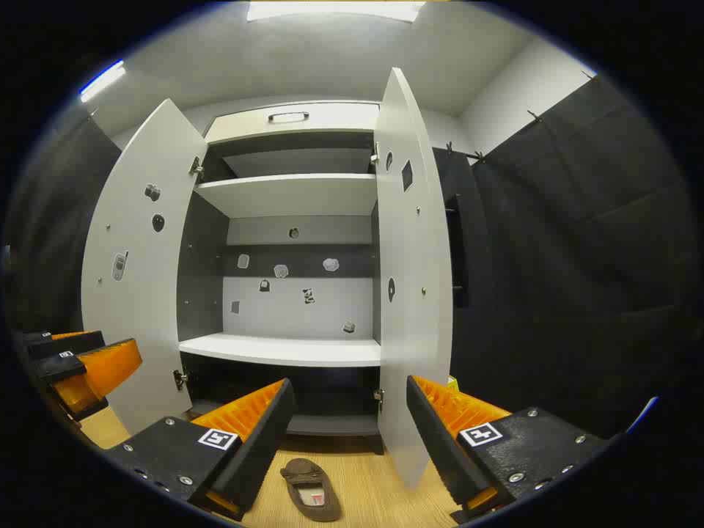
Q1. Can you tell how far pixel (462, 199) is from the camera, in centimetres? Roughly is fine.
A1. About 93 centimetres from the camera.

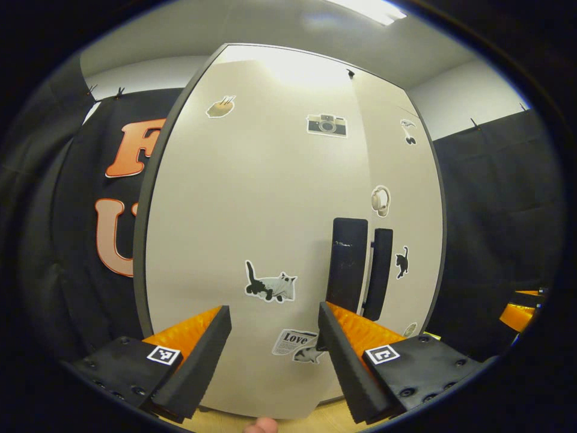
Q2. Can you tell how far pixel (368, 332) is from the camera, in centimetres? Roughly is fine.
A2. About 9 centimetres from the camera.

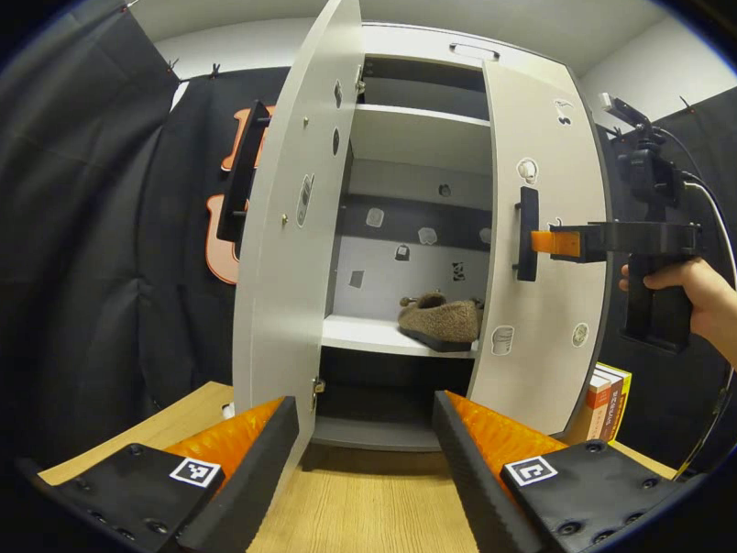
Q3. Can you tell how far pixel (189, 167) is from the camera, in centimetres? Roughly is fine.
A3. About 79 centimetres from the camera.

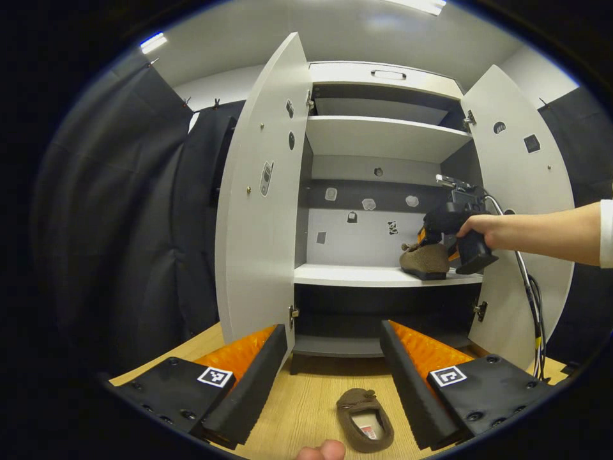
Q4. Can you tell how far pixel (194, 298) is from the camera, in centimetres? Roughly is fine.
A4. About 83 centimetres from the camera.

